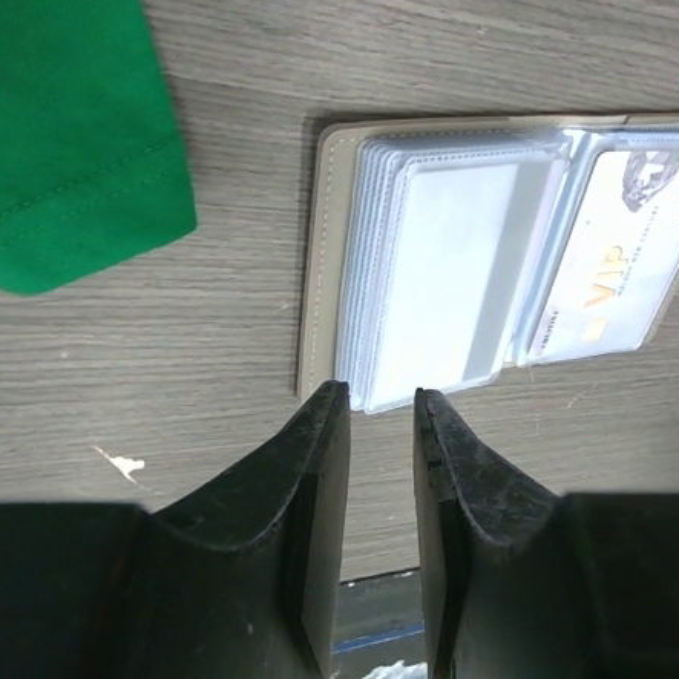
Q: If only the gripper can be moved, which way, right or left, should it go in the camera image to line up with the white credit card near (649, 204)?
A: right
Q: Which side of the frame should the arm head for if it wants to avoid the white credit card near (649, 204): right or left?
A: left
